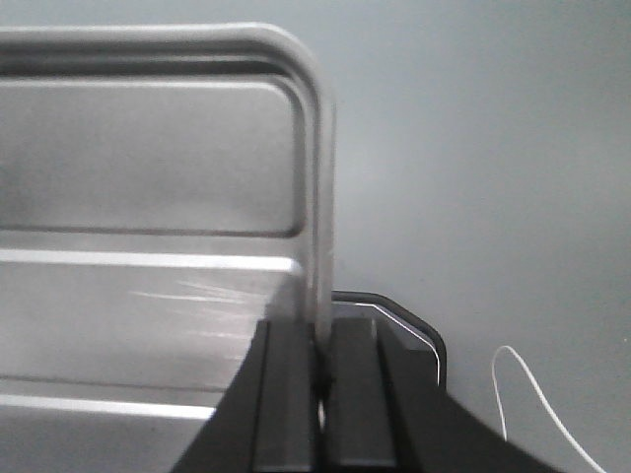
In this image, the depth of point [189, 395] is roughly 153 mm.
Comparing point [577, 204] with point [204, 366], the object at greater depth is point [577, 204].
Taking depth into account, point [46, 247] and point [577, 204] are 991 mm apart.
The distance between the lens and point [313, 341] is 111 mm.
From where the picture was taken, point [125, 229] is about 141 mm away.
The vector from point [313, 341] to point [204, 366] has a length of 53 mm.
